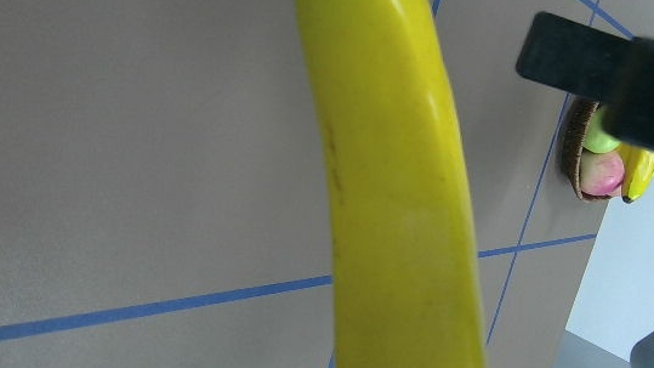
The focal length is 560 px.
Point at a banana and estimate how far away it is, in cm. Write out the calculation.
Location: (409, 317)
Opposite edges: (323, 149), (458, 127)
Apparent span = sqrt((458 - 323)^2 + (149 - 127)^2) = 137 px
Physical span: about 3.5 cm
Distance = focal length * physical span / apparent span = 560 * 3.5 / 137 = 14.3 cm
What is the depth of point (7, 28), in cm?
30.6
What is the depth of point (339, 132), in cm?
13.7
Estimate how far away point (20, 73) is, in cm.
31.7
